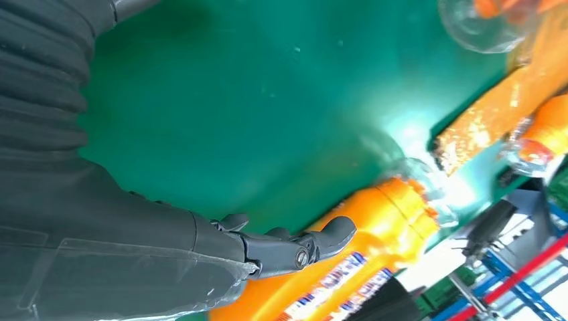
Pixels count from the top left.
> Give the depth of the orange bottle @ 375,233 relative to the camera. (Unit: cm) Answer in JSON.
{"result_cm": 29.6}
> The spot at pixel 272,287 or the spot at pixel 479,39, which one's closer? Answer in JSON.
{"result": "spot at pixel 479,39"}
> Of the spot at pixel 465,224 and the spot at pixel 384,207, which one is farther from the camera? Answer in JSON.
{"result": "spot at pixel 465,224"}
